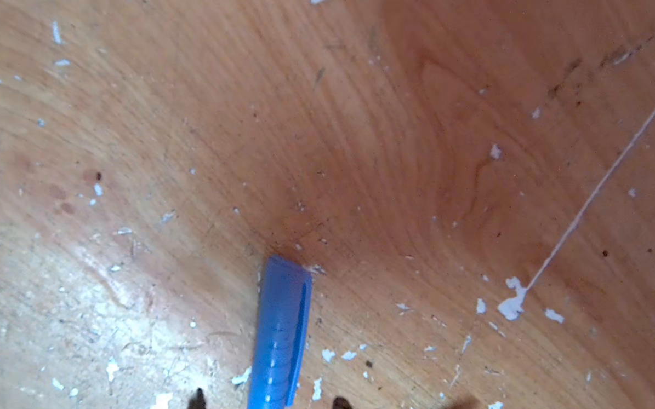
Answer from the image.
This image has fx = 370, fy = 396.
viewer distance to the point at x=421, y=259 (inches)	5.6
camera depth of the point at x=422, y=220 (inches)	5.5
depth to the point at x=644, y=27 (inches)	5.9
the point at x=91, y=387 observed depth (inches)	4.5
the point at x=198, y=301 camera range (inches)	4.7
the point at x=468, y=63 depth (from camera) (inches)	5.2
the point at x=68, y=359 distance from lens (inches)	4.3
dist the point at x=644, y=27 to the point at x=468, y=63 (inches)	2.6
